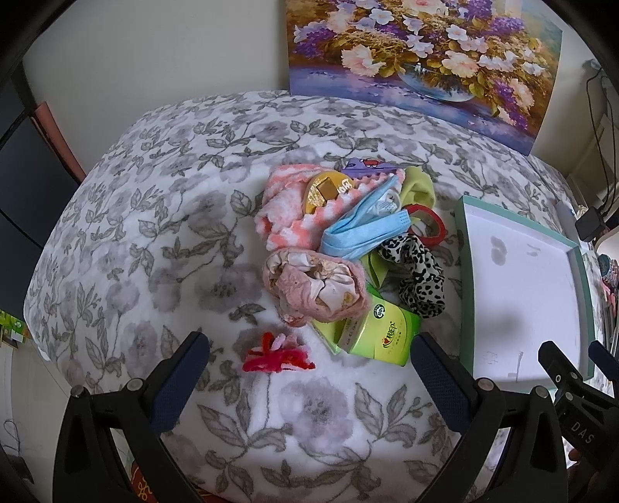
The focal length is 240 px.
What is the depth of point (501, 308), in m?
0.209
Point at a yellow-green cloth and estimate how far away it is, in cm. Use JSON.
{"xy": [418, 189], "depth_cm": 23.7}
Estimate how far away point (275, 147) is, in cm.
34.0
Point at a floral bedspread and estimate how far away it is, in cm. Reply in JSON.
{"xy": [153, 254], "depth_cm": 26.4}
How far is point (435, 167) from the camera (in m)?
0.311
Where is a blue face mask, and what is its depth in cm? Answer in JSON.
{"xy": [375, 221], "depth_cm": 16.8}
